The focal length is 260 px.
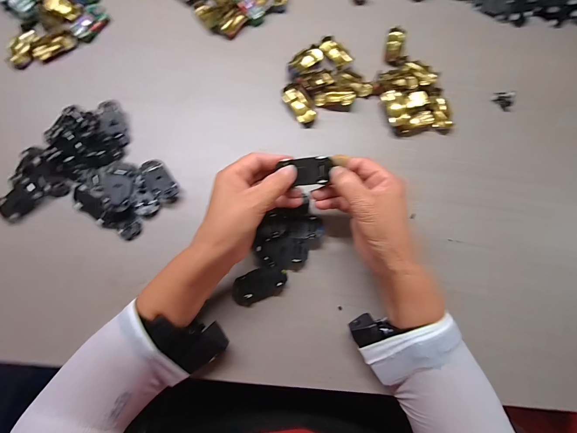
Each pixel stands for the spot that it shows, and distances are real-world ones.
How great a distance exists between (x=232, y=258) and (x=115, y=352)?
0.135m

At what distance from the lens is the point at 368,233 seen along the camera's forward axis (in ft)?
0.838

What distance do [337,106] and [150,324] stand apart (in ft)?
1.216

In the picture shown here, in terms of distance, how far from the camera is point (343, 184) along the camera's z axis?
26.2 cm

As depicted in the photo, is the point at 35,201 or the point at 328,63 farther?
the point at 328,63

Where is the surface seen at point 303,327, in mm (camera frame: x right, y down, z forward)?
(19, 141, 337)

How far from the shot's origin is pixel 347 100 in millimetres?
399

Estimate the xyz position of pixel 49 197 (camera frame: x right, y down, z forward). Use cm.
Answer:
(-32.6, -2.7, 36.1)

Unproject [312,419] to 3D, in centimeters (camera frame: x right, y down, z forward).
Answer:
(4.9, 41.6, 54.2)

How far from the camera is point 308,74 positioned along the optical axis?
0.409 meters

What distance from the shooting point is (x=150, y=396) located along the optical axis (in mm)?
287

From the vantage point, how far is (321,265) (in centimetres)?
34.7

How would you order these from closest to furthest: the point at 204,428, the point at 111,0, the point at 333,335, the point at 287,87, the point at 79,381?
the point at 79,381 → the point at 333,335 → the point at 287,87 → the point at 111,0 → the point at 204,428

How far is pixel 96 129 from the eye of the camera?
37.6 cm

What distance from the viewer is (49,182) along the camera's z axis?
1.162 ft

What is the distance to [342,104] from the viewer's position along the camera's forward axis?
0.400m

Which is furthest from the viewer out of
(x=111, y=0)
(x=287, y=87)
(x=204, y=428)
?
(x=204, y=428)

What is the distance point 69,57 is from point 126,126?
172mm

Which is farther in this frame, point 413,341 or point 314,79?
point 314,79

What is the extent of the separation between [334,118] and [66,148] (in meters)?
0.365

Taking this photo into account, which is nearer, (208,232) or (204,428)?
(208,232)

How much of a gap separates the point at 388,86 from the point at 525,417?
32.05 inches

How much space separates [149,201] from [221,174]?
0.478ft
